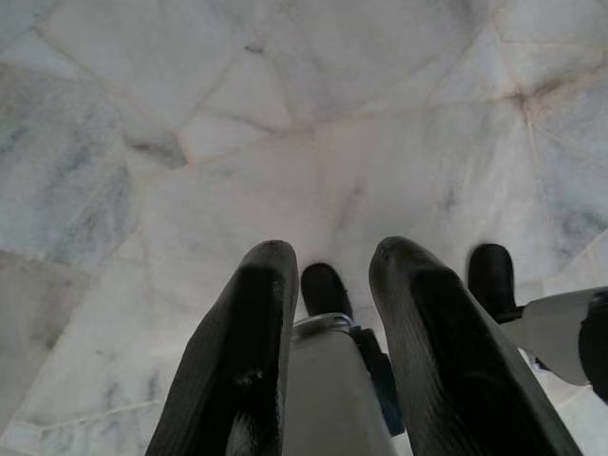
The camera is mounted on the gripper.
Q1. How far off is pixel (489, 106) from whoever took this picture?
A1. Depth: 670 millimeters.

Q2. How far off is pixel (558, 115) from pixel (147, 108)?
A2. Approximately 723 millimeters.

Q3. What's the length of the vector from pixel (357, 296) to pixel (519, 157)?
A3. I get 370 millimeters.

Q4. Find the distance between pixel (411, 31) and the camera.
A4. The camera is 677 millimeters from pixel (411, 31).

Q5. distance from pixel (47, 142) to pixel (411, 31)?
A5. About 685 millimeters, straight-line.

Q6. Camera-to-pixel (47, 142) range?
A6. Pixel (47, 142) sits about 699 millimeters away.

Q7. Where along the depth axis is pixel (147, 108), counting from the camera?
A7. That's 692 millimeters.

